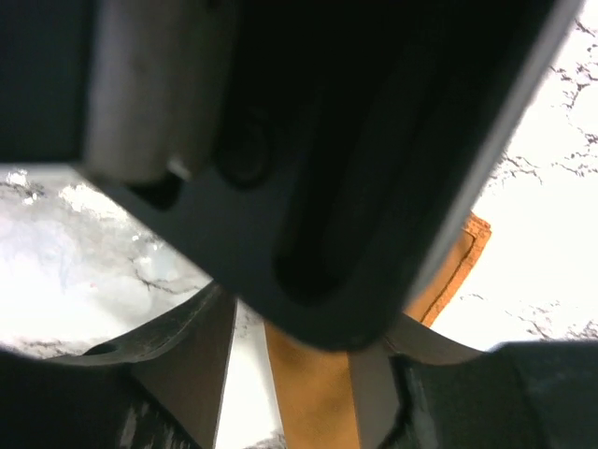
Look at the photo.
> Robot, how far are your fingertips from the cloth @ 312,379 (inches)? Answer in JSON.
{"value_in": 2.4}
